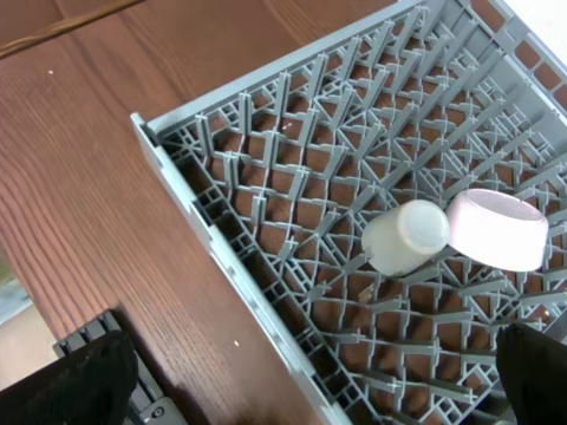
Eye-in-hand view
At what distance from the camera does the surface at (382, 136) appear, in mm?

Around 510 mm

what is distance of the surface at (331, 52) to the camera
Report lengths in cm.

Around 53.0 cm

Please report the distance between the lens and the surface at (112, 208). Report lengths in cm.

Around 45.9 cm

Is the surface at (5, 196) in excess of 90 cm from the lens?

No

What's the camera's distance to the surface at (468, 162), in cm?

Around 50.8 cm

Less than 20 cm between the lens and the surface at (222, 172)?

No

